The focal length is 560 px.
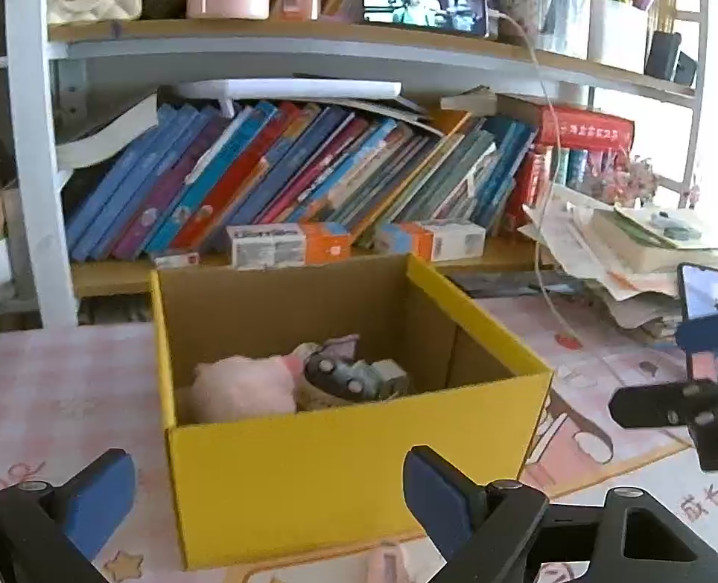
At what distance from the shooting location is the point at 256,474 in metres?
0.28

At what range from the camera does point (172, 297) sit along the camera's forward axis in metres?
0.44

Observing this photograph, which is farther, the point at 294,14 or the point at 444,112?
the point at 444,112

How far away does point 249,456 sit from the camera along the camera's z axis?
0.27m

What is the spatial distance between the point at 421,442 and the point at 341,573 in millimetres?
98

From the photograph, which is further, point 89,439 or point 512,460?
point 89,439

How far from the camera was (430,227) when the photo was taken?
2.338 feet

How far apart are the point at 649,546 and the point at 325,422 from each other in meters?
0.21

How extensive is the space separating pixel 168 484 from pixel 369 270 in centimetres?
25.0

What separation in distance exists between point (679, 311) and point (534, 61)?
1.143 feet

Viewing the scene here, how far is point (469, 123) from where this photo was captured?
0.73m

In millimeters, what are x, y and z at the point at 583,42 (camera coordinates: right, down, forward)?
(301, -322, 630)

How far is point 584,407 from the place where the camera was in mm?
507

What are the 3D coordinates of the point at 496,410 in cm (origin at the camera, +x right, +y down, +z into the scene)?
(8.5, 7.1, 32.6)

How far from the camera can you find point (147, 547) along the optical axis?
31.0 centimetres

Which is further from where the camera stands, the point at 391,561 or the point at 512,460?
the point at 512,460

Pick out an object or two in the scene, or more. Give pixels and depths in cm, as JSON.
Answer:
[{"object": "pink plush toy", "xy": [243, 386], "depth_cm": 36.6}]

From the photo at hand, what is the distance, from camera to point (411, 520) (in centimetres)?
34.6
